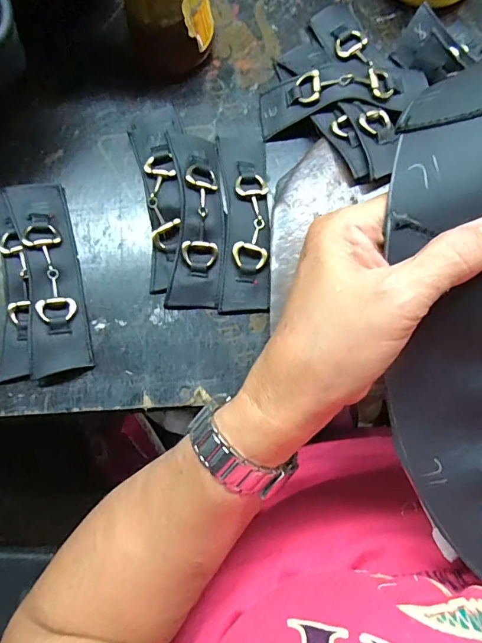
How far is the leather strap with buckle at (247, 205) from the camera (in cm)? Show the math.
Opposite edges: (242, 124), (246, 313)
True span ≈ 14.0 cm
Span in pixels = sqrt((246 - 242)^2 + (313 - 124)^2) = 189 px
Focal length ≈ 430 px
Distance = focal length * true span / span in pixels = 430 * 14.0 / 189 = 31.9 cm
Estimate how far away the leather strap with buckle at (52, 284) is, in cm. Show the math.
Opposite edges: (47, 185), (45, 378)
True span ≈ 13.7 cm
Span in pixels = sqrt((47 - 45)^2 + (378 - 185)^2) = 193 px
Distance = focal length * true span / span in pixels = 430 * 13.7 / 193 = 30.5 cm
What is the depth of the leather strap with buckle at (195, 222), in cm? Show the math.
Opposite edges: (198, 137), (194, 308)
True span ≈ 12.4 cm
Span in pixels = sqrt((198 - 194)^2 + (308 - 137)^2) = 171 px
Distance = focal length * true span / span in pixels = 430 * 12.4 / 171 = 31.2 cm
